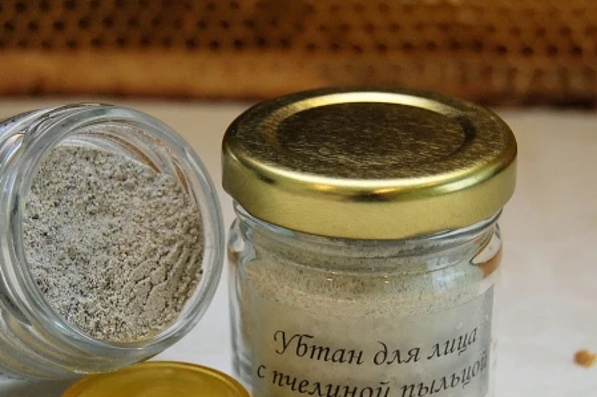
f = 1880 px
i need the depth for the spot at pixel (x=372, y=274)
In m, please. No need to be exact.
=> 0.28 metres
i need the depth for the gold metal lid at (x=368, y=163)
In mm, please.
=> 276 millimetres
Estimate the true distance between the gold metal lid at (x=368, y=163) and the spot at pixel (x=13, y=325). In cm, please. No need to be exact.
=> 6 centimetres
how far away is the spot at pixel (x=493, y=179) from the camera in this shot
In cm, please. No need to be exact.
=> 28 centimetres
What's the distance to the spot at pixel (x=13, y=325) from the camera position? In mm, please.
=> 285 millimetres
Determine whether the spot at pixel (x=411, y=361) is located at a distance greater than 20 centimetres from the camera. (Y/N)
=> Y
